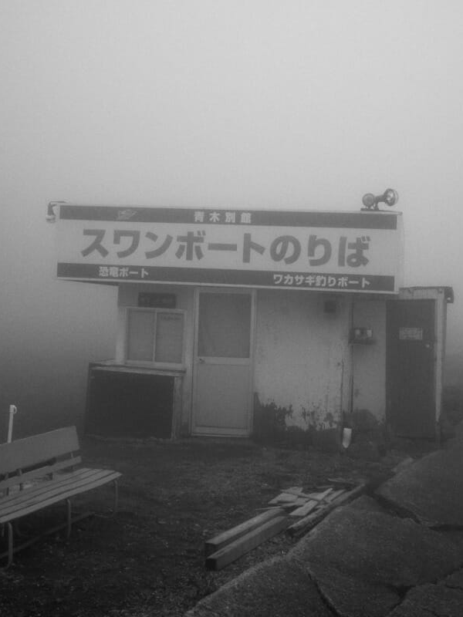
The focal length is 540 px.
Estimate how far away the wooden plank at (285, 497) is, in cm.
586.3
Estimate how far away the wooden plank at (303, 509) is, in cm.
537.1
